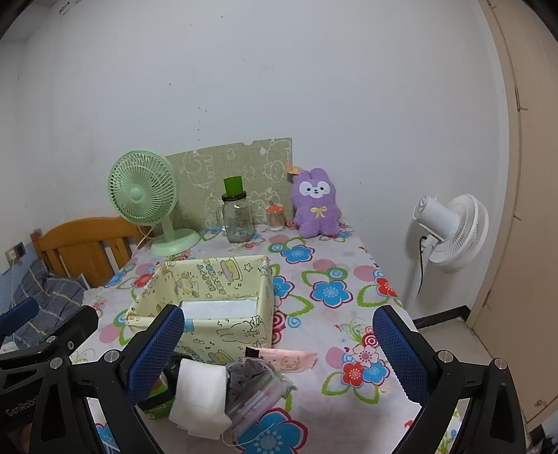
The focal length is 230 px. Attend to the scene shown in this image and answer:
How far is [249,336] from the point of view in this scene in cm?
24.8

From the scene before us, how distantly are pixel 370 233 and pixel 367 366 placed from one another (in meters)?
0.630

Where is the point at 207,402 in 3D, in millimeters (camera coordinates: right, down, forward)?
(-76, 181, 179)

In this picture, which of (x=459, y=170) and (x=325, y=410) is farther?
(x=459, y=170)

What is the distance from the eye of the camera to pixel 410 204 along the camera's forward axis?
778 mm

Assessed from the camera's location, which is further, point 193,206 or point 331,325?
point 193,206

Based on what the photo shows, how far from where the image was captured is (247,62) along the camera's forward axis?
0.599 meters

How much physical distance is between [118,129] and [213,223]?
0.541 metres

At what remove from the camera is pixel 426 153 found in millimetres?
706

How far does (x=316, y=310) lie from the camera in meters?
0.378

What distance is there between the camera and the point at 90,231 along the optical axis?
2.496ft

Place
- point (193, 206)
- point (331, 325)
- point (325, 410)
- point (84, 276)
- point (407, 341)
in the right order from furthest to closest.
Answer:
point (84, 276) → point (193, 206) → point (331, 325) → point (325, 410) → point (407, 341)

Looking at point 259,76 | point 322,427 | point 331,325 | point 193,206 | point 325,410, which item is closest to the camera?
point 322,427

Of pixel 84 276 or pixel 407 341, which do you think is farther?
pixel 84 276

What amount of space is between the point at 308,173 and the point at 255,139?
20.3cm

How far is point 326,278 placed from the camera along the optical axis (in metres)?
0.462

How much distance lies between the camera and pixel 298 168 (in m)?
0.726

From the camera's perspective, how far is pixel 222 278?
15.25 inches

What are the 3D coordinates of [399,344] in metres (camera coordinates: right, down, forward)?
(0.050, 0.047, 0.075)

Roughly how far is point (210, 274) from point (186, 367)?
0.186m

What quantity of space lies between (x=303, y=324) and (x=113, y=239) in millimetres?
863

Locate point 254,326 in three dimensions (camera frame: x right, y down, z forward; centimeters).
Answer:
(-2.8, 11.2, 24.1)

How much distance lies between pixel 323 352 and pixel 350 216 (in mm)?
583
